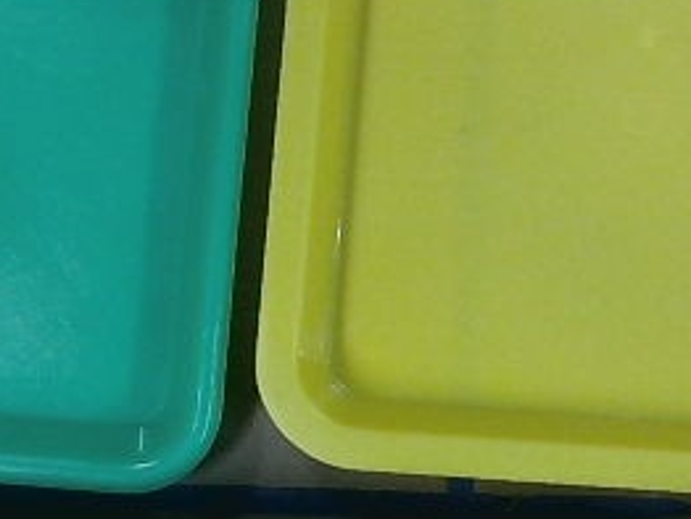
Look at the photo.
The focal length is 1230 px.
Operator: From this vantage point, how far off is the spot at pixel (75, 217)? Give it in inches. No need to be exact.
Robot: 18 inches
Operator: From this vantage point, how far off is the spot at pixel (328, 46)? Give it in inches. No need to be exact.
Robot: 17 inches
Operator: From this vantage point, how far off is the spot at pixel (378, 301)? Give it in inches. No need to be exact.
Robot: 18 inches
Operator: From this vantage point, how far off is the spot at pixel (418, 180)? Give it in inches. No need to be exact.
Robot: 18 inches
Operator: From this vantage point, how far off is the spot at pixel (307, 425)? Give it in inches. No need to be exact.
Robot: 16 inches
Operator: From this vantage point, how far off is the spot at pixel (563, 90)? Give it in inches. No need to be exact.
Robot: 18 inches
